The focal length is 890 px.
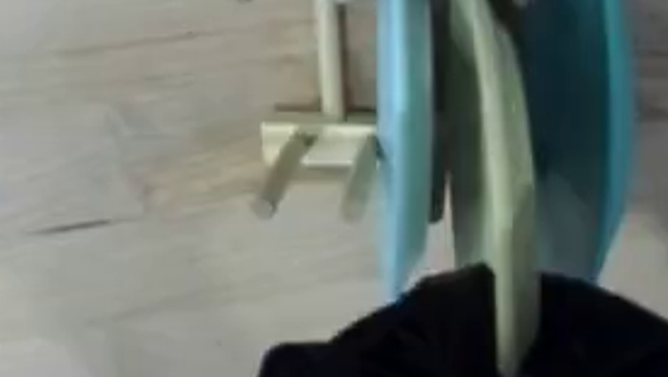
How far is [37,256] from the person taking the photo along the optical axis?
0.378m

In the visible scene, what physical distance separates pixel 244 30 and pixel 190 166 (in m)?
0.058

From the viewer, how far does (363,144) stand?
0.317 m

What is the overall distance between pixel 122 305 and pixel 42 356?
4.5cm

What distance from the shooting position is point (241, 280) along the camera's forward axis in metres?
0.368

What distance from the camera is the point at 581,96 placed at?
219 millimetres

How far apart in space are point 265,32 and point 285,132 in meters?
0.036

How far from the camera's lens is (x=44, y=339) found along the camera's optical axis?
39.5 centimetres

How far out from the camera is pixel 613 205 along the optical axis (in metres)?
0.208

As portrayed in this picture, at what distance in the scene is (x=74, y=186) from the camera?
0.363 meters

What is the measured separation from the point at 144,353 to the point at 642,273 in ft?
0.685

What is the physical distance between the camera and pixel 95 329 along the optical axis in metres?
0.388

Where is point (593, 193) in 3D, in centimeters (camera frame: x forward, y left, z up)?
(21.2, -6.4, -0.1)

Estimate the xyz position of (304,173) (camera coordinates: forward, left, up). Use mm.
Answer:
(344, 10, 5)

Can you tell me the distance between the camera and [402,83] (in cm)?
21.5

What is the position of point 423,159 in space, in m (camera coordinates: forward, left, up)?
(0.216, -0.022, 0.007)

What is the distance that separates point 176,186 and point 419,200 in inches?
6.24

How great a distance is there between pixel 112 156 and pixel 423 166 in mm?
172
